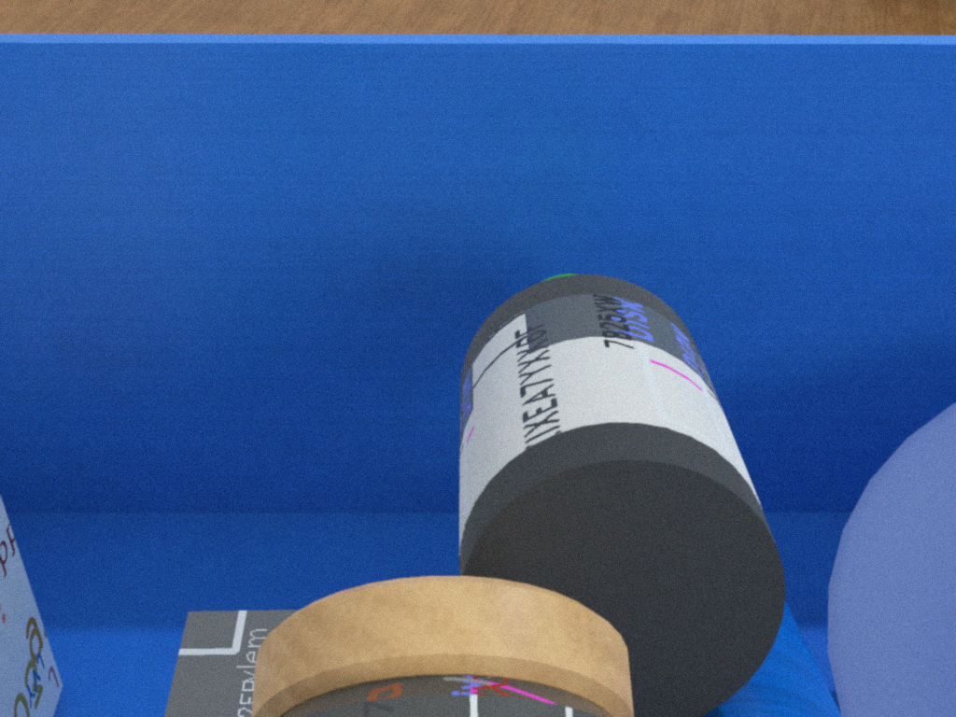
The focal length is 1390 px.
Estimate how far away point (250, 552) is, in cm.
45.3
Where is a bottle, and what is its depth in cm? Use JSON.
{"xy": [618, 485], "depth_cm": 24.4}
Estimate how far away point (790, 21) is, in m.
2.603
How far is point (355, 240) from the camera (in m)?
0.409
